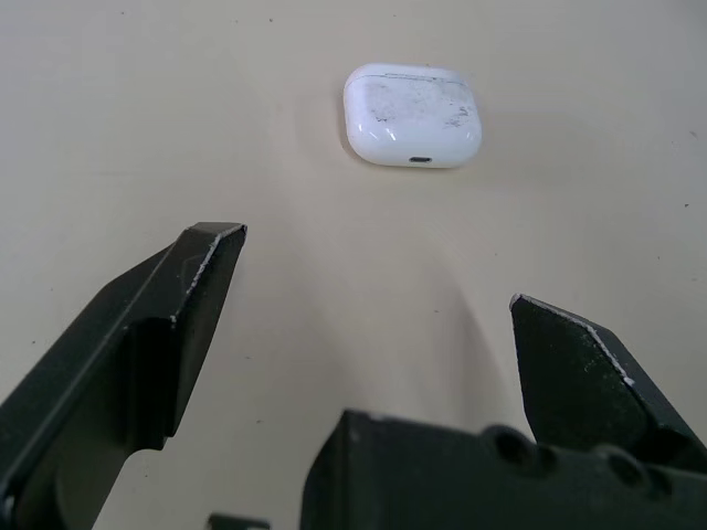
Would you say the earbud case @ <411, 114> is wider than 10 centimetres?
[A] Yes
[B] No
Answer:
[B] No
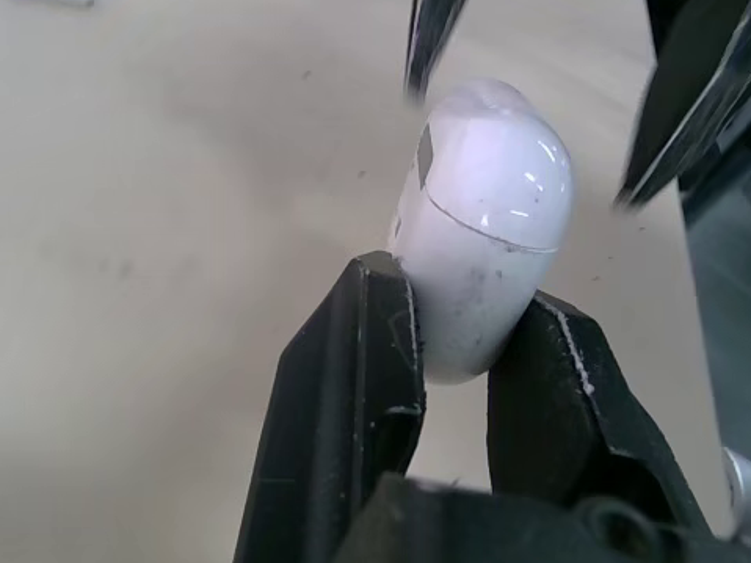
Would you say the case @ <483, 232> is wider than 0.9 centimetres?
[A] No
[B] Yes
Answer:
[B] Yes
